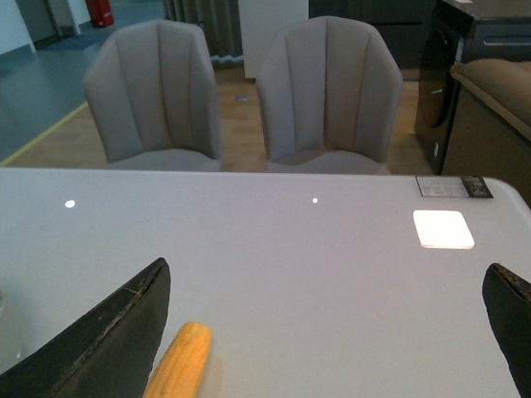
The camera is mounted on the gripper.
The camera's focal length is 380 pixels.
Guess how far the corn is from the lens. A rough figure will do. 37 centimetres
Could you tell me the side and height adjustment to line the gripper up with the corn? A rough figure will do. 13 centimetres left, 28 centimetres down
